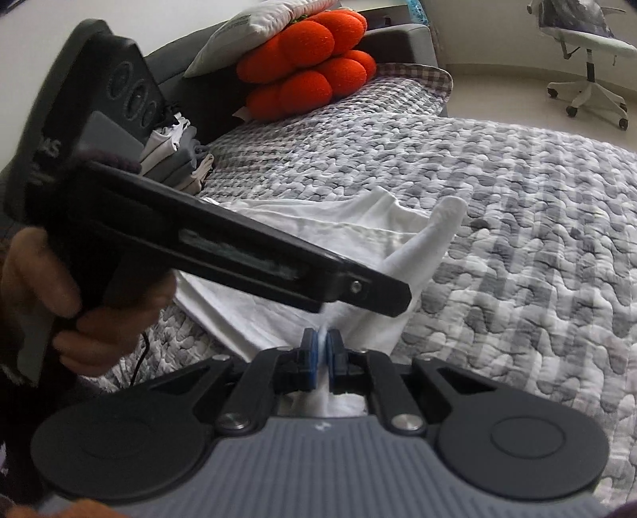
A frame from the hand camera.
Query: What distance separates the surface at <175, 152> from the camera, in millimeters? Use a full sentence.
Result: Measured from the camera, the surface at <175, 152> is 511 millimeters away.
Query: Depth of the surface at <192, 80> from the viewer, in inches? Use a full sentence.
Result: The surface at <192, 80> appears at a camera distance of 30 inches.
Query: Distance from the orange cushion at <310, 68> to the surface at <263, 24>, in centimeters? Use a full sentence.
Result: The Euclidean distance from the surface at <263, 24> to the orange cushion at <310, 68> measures 17 centimeters.
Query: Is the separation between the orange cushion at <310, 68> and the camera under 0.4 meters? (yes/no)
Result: No
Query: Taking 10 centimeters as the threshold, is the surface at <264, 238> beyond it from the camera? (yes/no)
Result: No
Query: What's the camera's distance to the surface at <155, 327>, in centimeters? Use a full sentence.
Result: The surface at <155, 327> has a depth from the camera of 30 centimeters.
